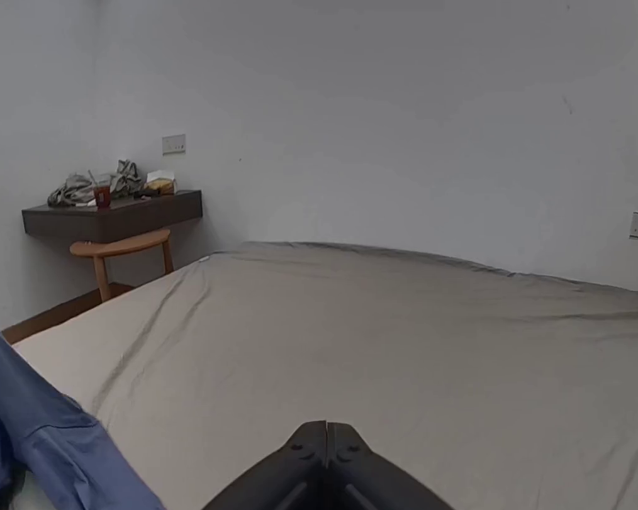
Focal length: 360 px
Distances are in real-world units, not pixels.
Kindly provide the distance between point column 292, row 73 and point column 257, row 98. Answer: Roughly 0.20 metres.
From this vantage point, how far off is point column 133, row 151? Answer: Roughly 1.89 metres.
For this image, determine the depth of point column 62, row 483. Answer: Roughly 0.35 metres.
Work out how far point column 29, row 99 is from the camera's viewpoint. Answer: Roughly 1.53 metres.
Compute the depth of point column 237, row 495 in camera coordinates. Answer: Roughly 0.07 metres.
